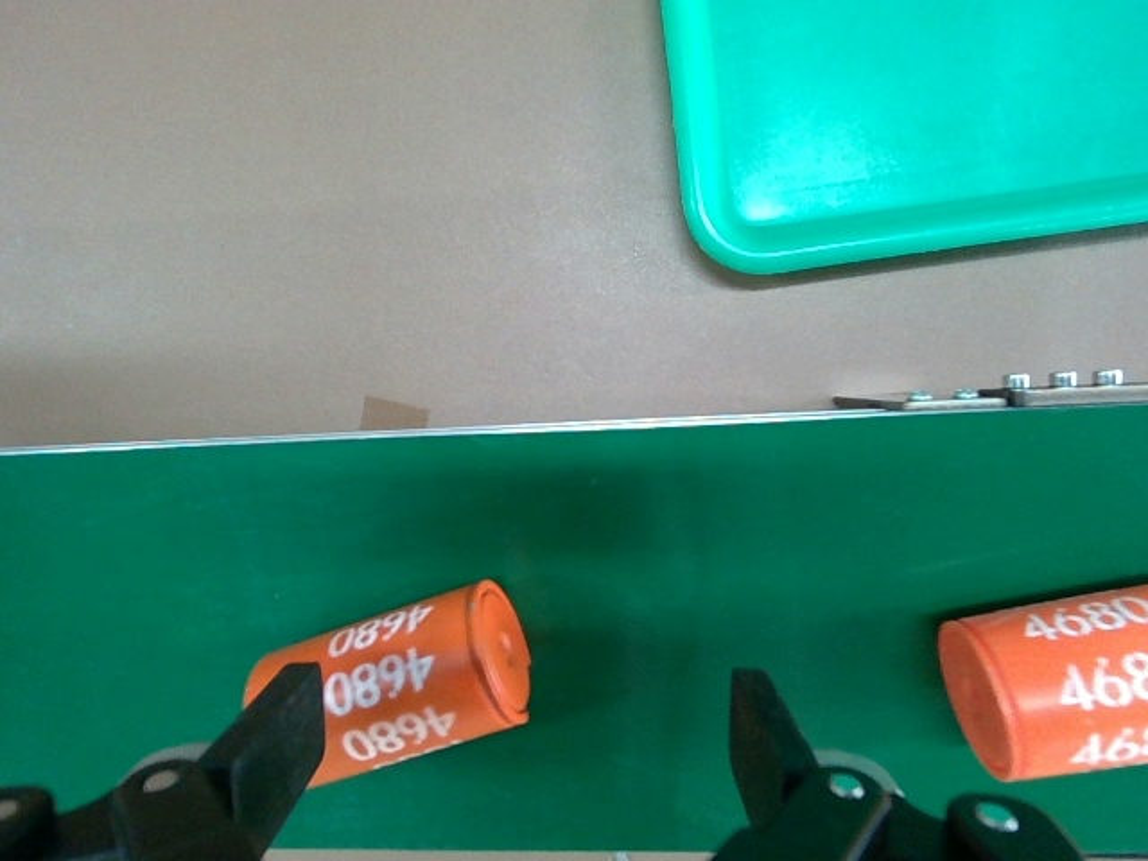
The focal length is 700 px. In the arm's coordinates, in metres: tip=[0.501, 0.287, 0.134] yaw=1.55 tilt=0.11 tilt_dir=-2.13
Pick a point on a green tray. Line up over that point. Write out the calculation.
Green tray: at (870, 130)
Where the gripper would land: (563, 598)
Error right in the picture ≈ 0.119 m
Error up in the picture ≈ 0.173 m
Picture right, in the arm's axes = (cos(yaw), sin(yaw)) = (cos(1.55), sin(1.55)) = (0.021, 1.000)
Picture up, in the arm's axes = (-sin(yaw), cos(yaw)) = (-1.000, 0.021)
Move = error right * picture right + error up * picture up = 0.119 * (0.021, 1.000) + 0.173 * (-1.000, 0.021) = (-0.171, 0.123) m
Goal = tip + move = (0.501, 0.287) + (-0.171, 0.123) = (0.330, 0.410) m
Length of the move = sqrt((-0.171)^2 + 0.123^2) = 0.211 m
Lined up before the move (within 0.02 m)? 0.211 >= 0.02, so no
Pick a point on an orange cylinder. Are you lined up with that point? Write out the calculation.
Orange cylinder: at (424, 677)
Where the gripper would land: (563, 598)
Error right in the picture ≈ -0.037 m
Error up in the picture ≈ -0.013 m
Picture right, in the arm's axes = (cos(yaw), sin(yaw)) = (cos(1.55), sin(1.55)) = (0.021, 1.000)
Picture up, in the arm's axes = (-sin(yaw), cos(yaw)) = (-1.000, 0.021)
Move = error right * picture right + error up * picture up = -0.037 * (0.021, 1.000) + (-0.013) * (-1.000, 0.021) = (0.012, -0.037) m
Goal = tip + move = (0.501, 0.287) + (0.012, -0.037) = (0.513, 0.250) m
Length of the move = sqrt(0.012^2 + (-0.037)^2) = 0.039 m
Lined up (within 0.02 m)? 0.039 >= 0.02, so no
